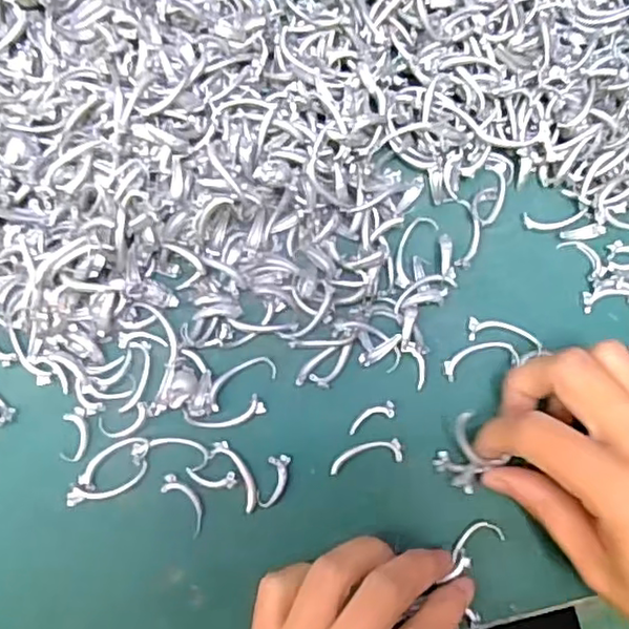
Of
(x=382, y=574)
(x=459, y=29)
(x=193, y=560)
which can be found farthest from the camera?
(x=459, y=29)

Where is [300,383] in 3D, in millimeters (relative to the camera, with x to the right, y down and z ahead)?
(-5, 28, 274)

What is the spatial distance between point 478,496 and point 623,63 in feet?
0.64

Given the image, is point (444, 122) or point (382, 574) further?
point (444, 122)

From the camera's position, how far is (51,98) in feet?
0.93

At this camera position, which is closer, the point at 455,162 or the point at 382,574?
the point at 382,574

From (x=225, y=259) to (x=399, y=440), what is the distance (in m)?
0.10

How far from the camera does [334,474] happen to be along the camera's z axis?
0.27m

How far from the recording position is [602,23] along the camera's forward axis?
0.30 meters

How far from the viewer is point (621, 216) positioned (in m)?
0.29

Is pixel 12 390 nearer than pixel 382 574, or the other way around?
pixel 382 574

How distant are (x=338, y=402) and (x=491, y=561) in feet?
0.29

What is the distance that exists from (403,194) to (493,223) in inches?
1.60

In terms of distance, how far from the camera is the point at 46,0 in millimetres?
291

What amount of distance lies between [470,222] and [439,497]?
0.12 metres

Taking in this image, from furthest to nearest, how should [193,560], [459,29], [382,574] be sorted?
1. [459,29]
2. [193,560]
3. [382,574]

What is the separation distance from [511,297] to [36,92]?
217mm

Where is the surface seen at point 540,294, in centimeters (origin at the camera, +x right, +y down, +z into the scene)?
(9.7, -0.9, 28.6)

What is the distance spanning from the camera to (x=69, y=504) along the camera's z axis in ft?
0.87

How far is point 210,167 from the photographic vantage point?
0.884 feet

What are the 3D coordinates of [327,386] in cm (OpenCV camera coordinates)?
(0.5, 3.0, 27.6)

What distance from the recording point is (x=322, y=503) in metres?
0.27

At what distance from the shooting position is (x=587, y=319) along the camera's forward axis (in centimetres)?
28.5
